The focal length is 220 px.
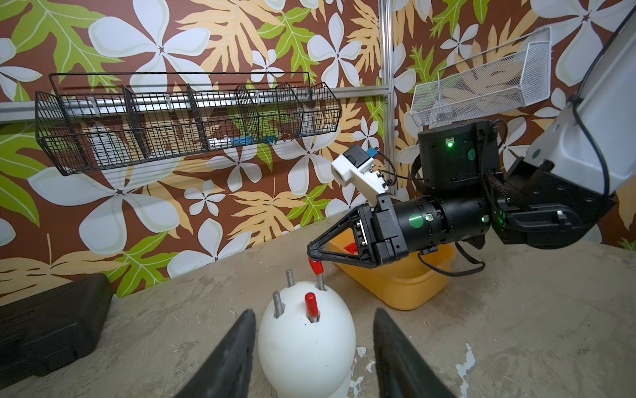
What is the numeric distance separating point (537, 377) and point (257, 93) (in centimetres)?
70.8

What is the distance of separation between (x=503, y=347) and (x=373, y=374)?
176mm

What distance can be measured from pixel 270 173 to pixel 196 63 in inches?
12.44

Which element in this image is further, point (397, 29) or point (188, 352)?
point (397, 29)

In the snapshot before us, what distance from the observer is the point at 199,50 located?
541 millimetres

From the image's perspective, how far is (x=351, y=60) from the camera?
30.72 inches

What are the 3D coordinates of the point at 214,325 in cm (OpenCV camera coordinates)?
(-17.9, 21.4, 39.2)

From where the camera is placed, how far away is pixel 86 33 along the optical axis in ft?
1.435

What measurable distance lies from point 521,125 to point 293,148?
2.025 feet

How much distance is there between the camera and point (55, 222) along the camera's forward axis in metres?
0.461

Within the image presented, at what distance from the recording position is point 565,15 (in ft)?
1.522

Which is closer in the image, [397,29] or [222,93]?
[222,93]

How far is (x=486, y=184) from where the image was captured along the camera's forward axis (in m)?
0.229

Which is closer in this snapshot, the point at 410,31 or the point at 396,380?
the point at 396,380

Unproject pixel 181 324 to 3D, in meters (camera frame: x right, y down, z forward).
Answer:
(-0.245, 0.219, 0.406)

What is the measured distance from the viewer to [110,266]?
0.520 meters

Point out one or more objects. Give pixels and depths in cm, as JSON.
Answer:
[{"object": "red sleeve", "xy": [310, 304], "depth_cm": 22.9}]

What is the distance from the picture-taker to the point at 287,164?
2.345ft
